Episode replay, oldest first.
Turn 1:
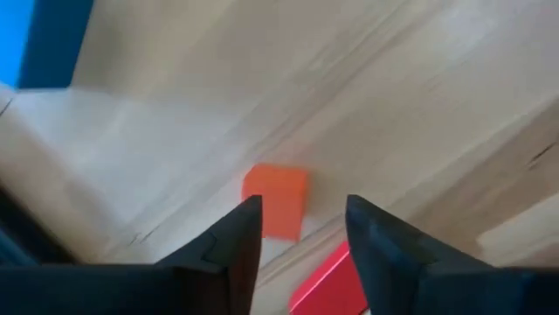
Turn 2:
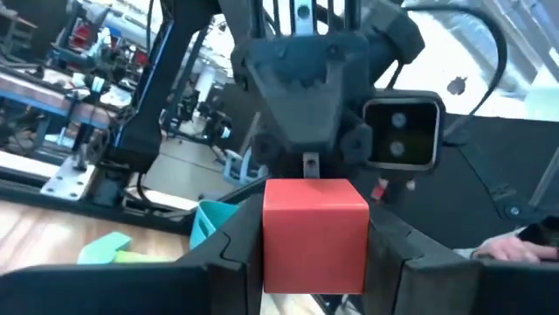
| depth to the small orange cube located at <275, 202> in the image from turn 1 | 6.1 inches |
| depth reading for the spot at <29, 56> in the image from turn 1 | 5.9 inches |
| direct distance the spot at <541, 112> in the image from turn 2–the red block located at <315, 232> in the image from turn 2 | 149.7 inches |
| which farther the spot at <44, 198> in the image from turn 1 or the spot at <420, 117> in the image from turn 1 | the spot at <44, 198> in the image from turn 1 |
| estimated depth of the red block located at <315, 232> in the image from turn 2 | 3.2 inches |
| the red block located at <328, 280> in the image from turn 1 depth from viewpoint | 6.7 inches |
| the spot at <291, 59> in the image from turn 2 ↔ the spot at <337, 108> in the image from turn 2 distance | 1.2 inches |
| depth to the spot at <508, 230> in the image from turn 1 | 6.1 inches |
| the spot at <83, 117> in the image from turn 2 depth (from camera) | 51.6 inches |
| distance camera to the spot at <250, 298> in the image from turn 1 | 3.3 inches |
